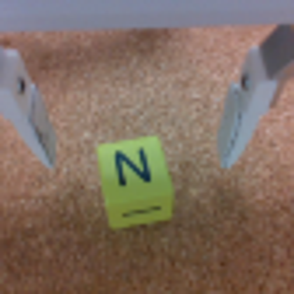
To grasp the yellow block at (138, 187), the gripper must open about 3 cm.
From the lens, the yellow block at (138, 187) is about 18 cm away.
